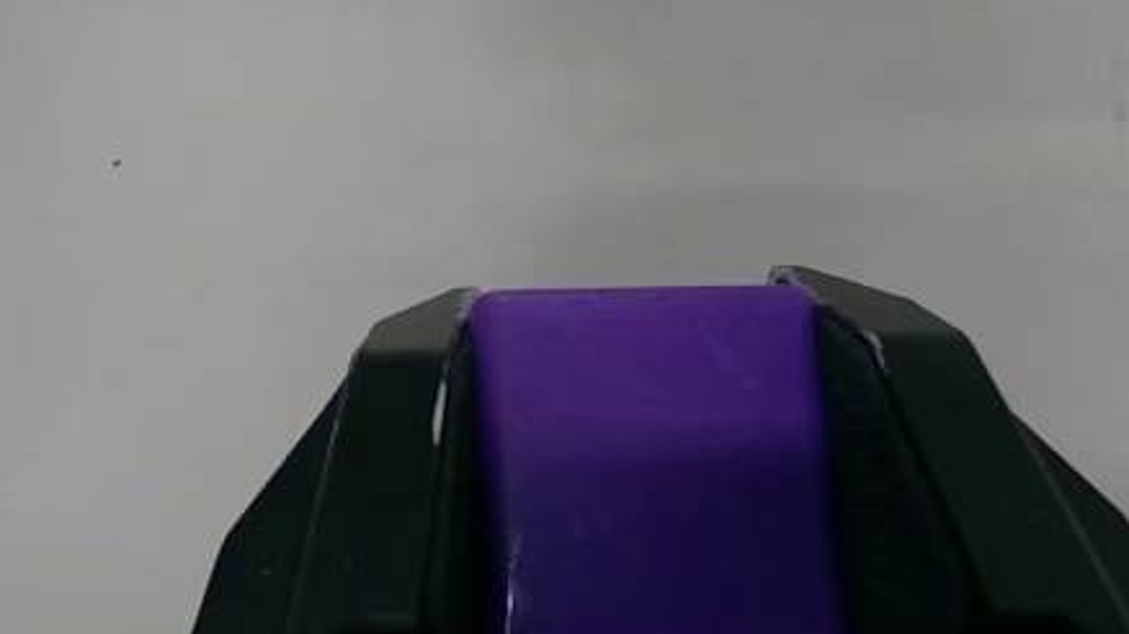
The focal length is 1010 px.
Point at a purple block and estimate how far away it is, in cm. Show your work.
Location: (650, 439)
Opposite edges: (484, 480), (826, 460)
Apparent span = √((826 − 484)² + (480 − 460)²) = 343 px
True span ≈ 2.6 cm
Distance = focal length × true span / apparent span = 1010 × 2.6 / 343 = 7.7 cm
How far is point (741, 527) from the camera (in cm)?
7.4
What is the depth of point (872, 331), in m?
0.077
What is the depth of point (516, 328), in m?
0.084
